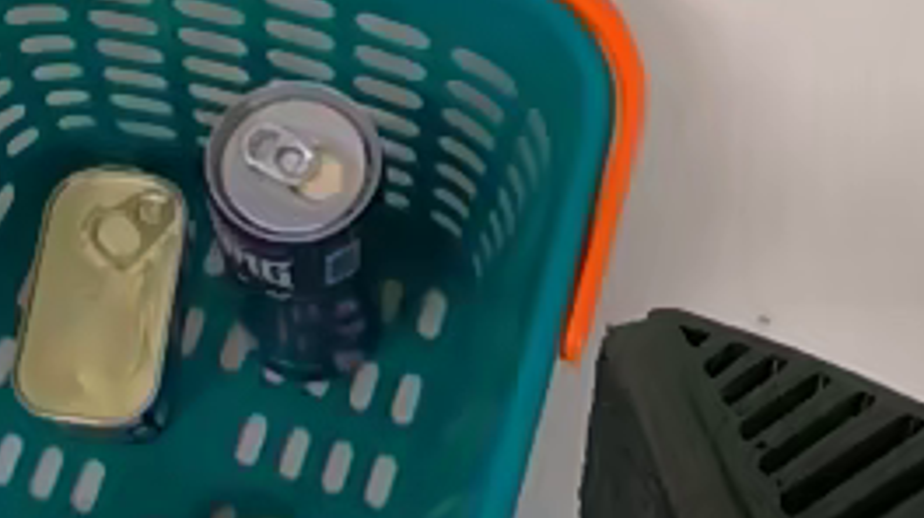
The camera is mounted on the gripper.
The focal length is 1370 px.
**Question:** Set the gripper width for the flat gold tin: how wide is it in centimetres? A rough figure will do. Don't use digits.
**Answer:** six centimetres

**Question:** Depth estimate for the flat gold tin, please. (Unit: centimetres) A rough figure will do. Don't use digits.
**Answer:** fifty-two centimetres

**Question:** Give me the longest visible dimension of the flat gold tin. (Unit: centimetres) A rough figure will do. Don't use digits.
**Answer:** ten centimetres

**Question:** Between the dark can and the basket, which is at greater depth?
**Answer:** the dark can

